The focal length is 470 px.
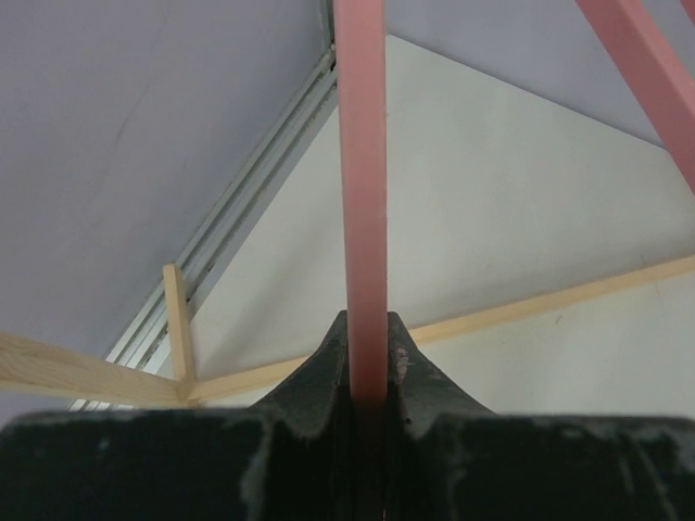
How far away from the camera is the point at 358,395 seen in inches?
3.51

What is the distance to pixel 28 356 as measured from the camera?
240mm

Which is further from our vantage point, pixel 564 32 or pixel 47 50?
pixel 564 32

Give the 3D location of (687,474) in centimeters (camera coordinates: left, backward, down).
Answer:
(-2.3, -3.0, 1.5)

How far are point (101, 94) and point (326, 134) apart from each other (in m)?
0.253

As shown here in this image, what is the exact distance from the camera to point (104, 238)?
0.443m

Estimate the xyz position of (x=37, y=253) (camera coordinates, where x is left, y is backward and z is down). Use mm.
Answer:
(245, -385, -6)

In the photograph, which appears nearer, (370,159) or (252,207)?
(370,159)

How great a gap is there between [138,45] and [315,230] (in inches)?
9.23

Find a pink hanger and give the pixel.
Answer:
(362, 163)

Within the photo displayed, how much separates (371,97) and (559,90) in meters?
0.561

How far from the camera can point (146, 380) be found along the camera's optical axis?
0.368 meters

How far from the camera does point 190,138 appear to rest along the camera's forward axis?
1.578ft

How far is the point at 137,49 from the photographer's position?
37.6 cm

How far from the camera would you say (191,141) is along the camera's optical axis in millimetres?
486

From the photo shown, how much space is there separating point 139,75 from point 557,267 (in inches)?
17.08

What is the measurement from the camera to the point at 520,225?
0.506 meters

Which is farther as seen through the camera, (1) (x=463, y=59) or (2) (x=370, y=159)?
(1) (x=463, y=59)
